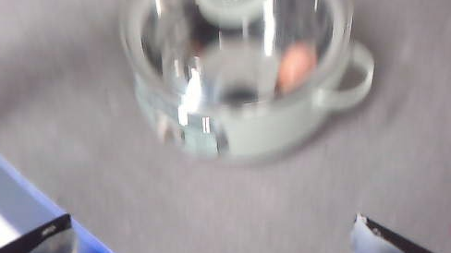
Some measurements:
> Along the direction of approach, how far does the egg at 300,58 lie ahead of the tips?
Roughly 35.5cm.
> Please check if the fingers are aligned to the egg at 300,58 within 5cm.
Nope
